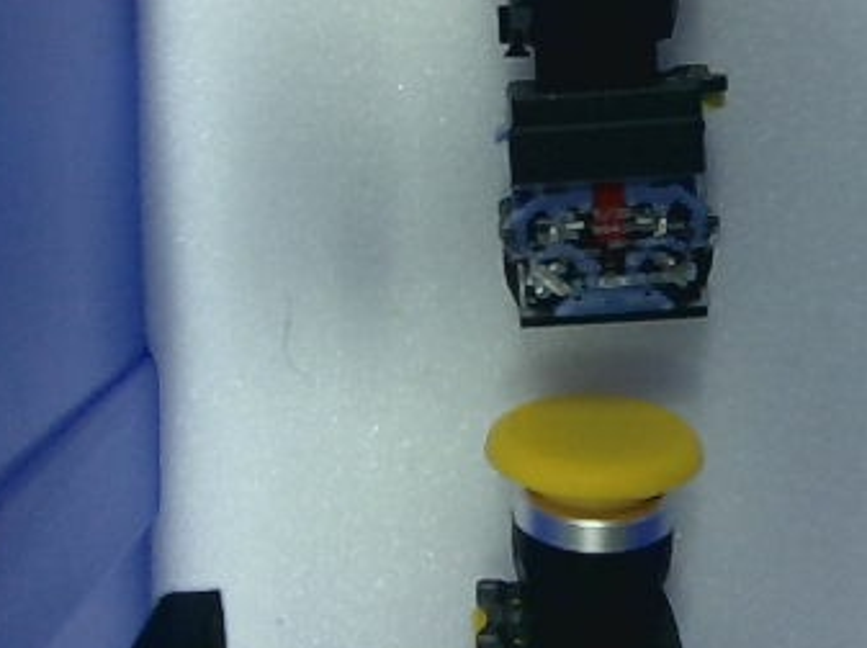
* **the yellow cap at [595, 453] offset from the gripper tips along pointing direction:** 4.8 cm
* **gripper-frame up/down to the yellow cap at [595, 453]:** up: 0.6 cm
